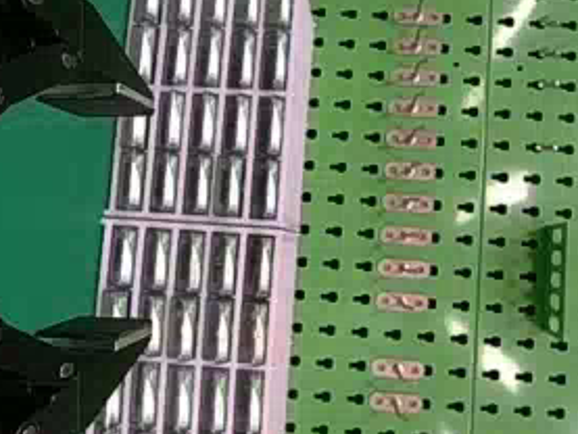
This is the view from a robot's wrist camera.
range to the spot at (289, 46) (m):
0.56
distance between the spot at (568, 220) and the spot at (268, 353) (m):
0.48
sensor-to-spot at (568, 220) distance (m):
0.63
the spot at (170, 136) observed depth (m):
0.57
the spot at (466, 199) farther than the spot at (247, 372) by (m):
0.12
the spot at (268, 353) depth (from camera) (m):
0.54
